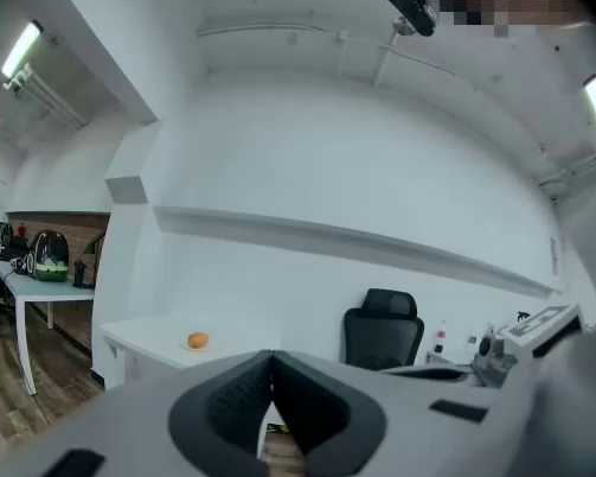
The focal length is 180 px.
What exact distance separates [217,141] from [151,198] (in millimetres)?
642

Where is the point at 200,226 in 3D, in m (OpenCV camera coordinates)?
(-0.703, -0.106, 1.193)

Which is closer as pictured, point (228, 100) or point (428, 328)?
point (428, 328)

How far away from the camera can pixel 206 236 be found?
1.176m

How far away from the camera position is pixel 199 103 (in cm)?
130.1

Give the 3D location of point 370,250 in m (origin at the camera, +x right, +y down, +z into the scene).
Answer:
(0.515, 0.081, 1.246)

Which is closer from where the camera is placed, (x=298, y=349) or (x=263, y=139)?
(x=298, y=349)

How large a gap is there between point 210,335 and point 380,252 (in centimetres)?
122.9

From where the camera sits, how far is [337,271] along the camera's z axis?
46.82 inches

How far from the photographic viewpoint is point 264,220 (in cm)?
116.0

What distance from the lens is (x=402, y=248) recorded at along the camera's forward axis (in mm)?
1275

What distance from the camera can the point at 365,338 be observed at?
39.68 inches

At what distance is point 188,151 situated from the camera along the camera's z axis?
1.166m

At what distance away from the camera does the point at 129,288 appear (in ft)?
2.820

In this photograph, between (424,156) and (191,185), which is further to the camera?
(424,156)

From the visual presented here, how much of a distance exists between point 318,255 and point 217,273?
69.8 cm

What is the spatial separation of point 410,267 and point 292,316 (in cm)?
94.6

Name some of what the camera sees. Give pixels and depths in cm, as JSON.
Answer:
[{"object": "food", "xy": [199, 338], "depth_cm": 59.9}]
